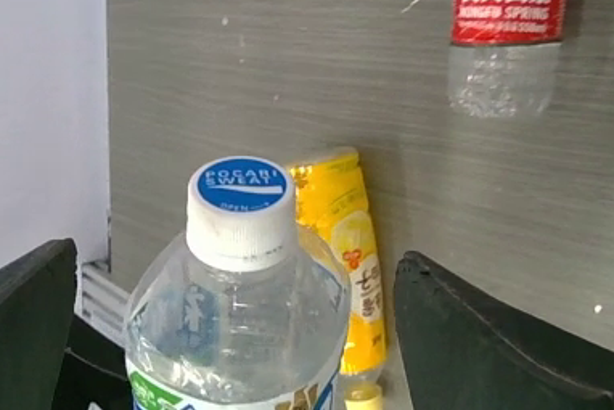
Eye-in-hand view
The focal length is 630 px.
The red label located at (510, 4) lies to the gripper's right.
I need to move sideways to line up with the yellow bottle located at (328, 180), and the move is 0.065 meters right.
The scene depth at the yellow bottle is 0.467 meters.
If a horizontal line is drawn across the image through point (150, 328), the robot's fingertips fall above it.
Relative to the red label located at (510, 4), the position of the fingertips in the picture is lower.
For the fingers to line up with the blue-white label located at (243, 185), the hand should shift 0.003 meters right.
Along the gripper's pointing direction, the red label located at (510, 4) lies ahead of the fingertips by 0.216 meters.
